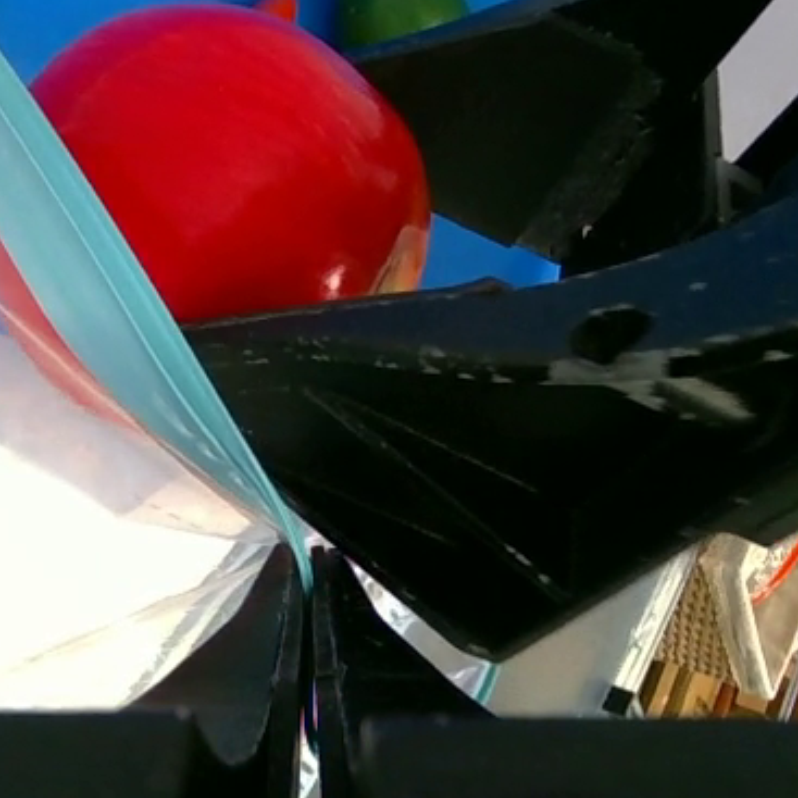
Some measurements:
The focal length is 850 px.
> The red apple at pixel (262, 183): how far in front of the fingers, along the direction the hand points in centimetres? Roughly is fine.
4 cm.
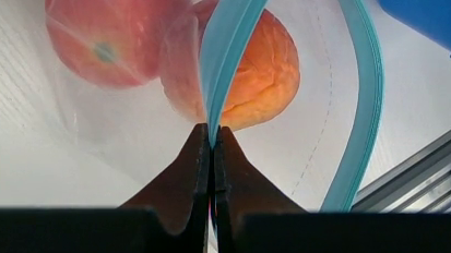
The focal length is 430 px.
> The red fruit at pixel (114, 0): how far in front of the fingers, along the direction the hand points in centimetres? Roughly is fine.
8 cm.
